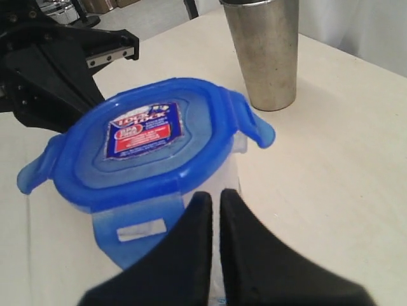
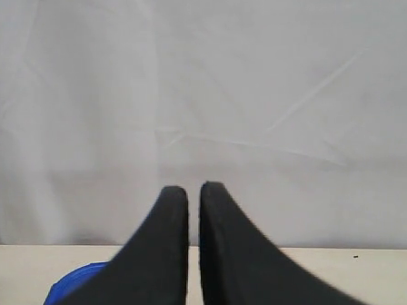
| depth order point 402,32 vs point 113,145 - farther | Point 113,145. |
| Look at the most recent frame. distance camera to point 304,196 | 27.1 inches. |
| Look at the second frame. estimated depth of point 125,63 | 25.4 inches. |
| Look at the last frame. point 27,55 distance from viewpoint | 25.6 inches. |
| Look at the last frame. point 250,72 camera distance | 25.1 inches. |
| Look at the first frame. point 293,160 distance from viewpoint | 13.4 inches. |
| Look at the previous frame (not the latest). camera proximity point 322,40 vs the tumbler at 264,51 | The tumbler at 264,51. |
